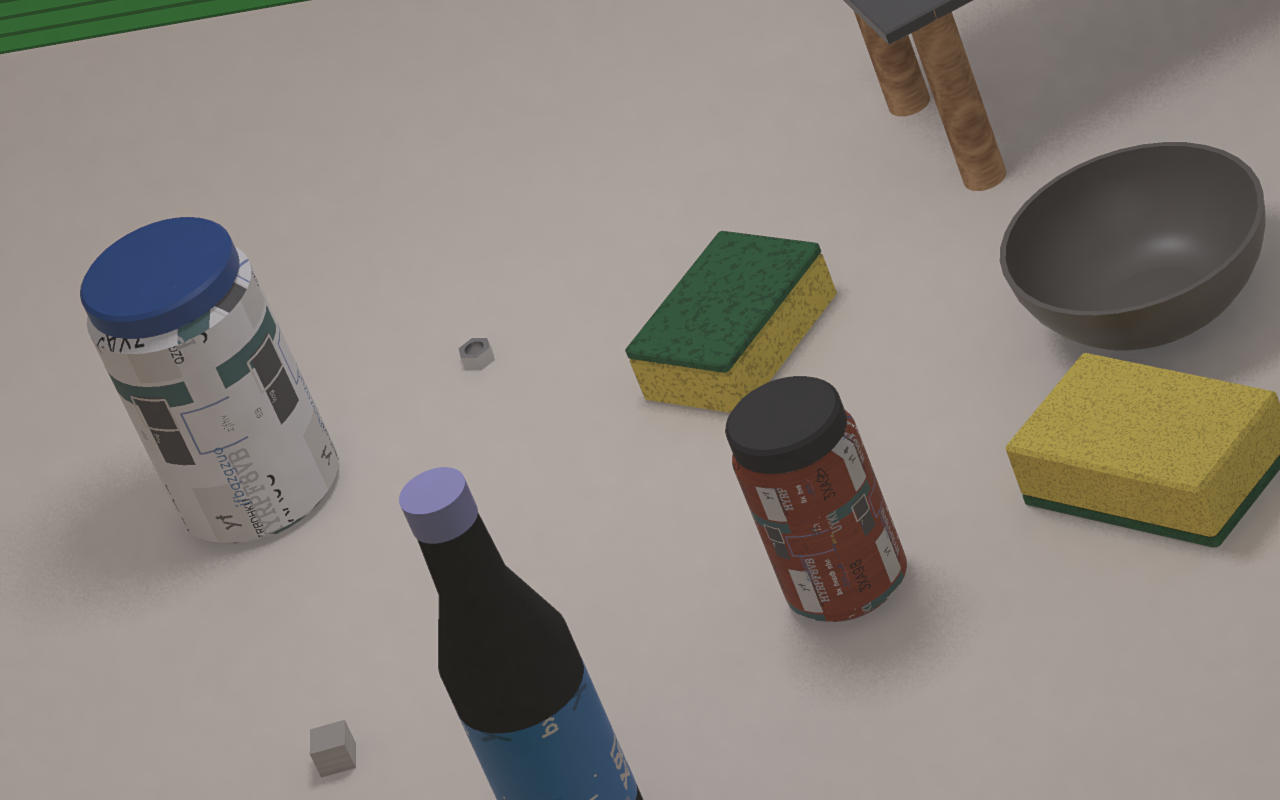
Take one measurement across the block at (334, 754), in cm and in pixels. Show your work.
Real size ≈ 2.3 cm
Opposite edges: (326, 725), (339, 772)
Size in the image = √((339 - 326)² + (772 - 725)²) = 49 px
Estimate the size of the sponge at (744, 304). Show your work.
Real size ≈ 10.7 cm
Opposite edges: (667, 402), (796, 240)
Size in the image = √((796 - 667)² + (402 - 240)²) = 207 px
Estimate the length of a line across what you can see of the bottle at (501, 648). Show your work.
Real size ≈ 6.0 cm
Opposite edges: (440, 676), (565, 621)
Size in the image = √((565 - 440)² + (676 - 621)²) = 137 px
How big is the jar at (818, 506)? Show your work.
Real size ≈ 11.9 cm
Opposite edges: (768, 382), (862, 615)
Size in the image = √((862 - 768)² + (615 - 382)²) = 251 px
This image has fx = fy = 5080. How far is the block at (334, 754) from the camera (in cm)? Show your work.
Distance from the camera = focal length · real size / size in the image = 5080 · 2.3 / 49 = 238.4 cm
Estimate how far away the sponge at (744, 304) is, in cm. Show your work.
Distance from the camera = focal length · real size / size in the image = 5080 · 10.7 / 207 = 262.6 cm
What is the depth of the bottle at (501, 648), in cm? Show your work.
Distance from the camera = focal length · real size / size in the image = 5080 · 6.0 / 137 = 222.5 cm
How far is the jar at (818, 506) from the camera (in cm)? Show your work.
Distance from the camera = focal length · real size / size in the image = 5080 · 11.9 / 251 = 240.8 cm
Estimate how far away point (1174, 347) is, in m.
2.46
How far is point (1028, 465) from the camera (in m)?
2.38
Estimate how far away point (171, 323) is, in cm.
249.1
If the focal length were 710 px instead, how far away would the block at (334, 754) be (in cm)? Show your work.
Distance from the camera = focal length · real size / size in the image = 710 · 2.3 / 49 = 33.3 cm
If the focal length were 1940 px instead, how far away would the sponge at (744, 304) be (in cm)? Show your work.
Distance from the camera = focal length · real size / size in the image = 1940 · 10.7 / 207 = 100.3 cm
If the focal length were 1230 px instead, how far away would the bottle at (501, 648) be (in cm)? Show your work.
Distance from the camera = focal length · real size / size in the image = 1230 · 6.0 / 137 = 53.9 cm
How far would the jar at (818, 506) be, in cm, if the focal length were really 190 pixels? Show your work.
Distance from the camera = focal length · real size / size in the image = 190 · 11.9 / 251 = 9.0 cm
